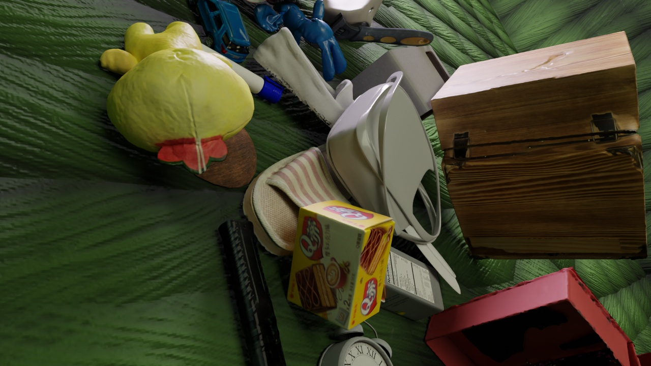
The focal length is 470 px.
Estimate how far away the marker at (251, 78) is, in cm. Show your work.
Edges: (202, 48), (283, 92)
Real size across the line of sight ~ 11.6 cm
Size in the image = sqrt((283 - 202)**2 + (92 - 48)**2) = 92 px
Distance = focal length * real size / size in the image = 470 * 11.6 / 92 = 59.3 cm
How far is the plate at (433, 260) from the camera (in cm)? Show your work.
Edges: (407, 226), (461, 292)
Real size across the line of sight ~ 12.5 cm
Size in the image = sqrt((461 - 407)**2 + (292 - 226)**2) = 85 px
Distance = focal length * real size / size in the image = 470 * 12.5 / 85 = 69.1 cm
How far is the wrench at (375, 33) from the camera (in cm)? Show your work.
Edges: (329, 22), (430, 44)
Real size across the line of sight ~ 18.5 cm
Size in the image = sqrt((430 - 329)**2 + (44 - 22)**2) = 103 px
Distance = focal length * real size / size in the image = 470 * 18.5 / 103 = 84.4 cm
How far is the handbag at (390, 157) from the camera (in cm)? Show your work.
Edges: (367, 90), (431, 243)
Real size across the line of sight ~ 22.4 cm
Size in the image = sqrt((431 - 367)**2 + (243 - 90)**2) = 166 px
Distance = focal length * real size / size in the image = 470 * 22.4 / 166 = 63.4 cm
